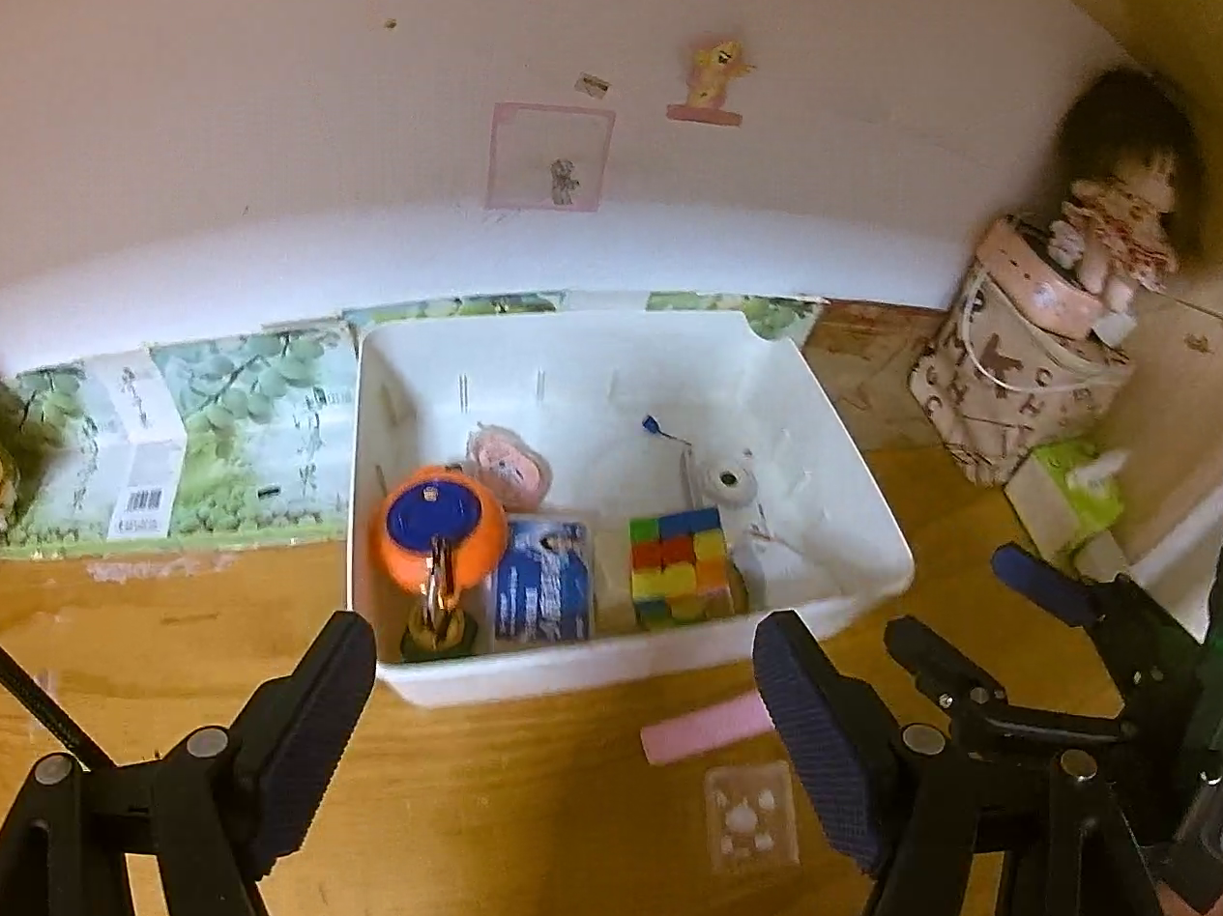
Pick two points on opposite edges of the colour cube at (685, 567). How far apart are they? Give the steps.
Real span: about 5.5 cm
Edge pixels: (631, 576), (729, 560)
Span in the image = sqrt((729 - 631)^2 + (576 - 560)^2) = 99 px
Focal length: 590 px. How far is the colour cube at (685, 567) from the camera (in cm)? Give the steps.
Depth = focal length * real span / span in the image = 590 * 5.5 / 99 = 32.8 cm
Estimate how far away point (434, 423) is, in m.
0.443
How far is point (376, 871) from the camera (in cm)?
25.0
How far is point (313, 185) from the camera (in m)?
0.297
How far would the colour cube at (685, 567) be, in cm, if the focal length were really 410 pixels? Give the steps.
Depth = focal length * real span / span in the image = 410 * 5.5 / 99 = 22.8 cm
